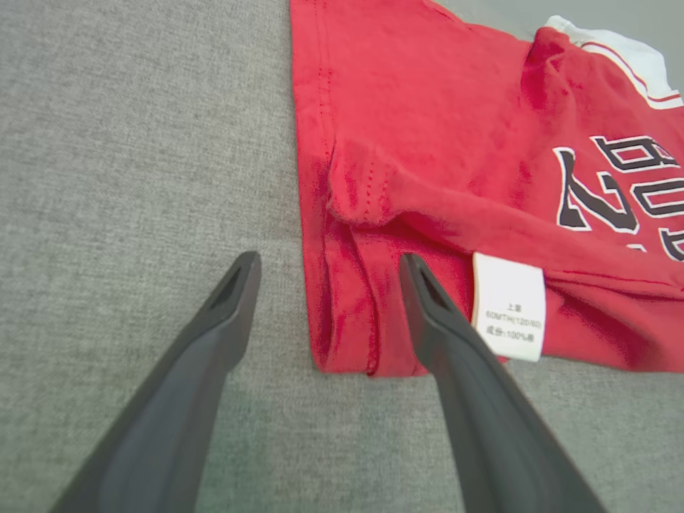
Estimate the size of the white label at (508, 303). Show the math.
Real size ≈ 3.3 cm
Opposite edges: (507, 357), (510, 261)
Size in the image = √((510 - 507)² + (357 - 261)²) = 96 px
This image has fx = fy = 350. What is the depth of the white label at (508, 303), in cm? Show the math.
Distance from the camera = focal length × real size / size in the image = 350 × 3.3 / 96 = 12.0 cm
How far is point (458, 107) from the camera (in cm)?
17.5
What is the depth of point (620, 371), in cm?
15.5
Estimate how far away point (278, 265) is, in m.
0.116
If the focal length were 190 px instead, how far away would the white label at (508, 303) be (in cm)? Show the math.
Distance from the camera = focal length × real size / size in the image = 190 × 3.3 / 96 = 6.5 cm
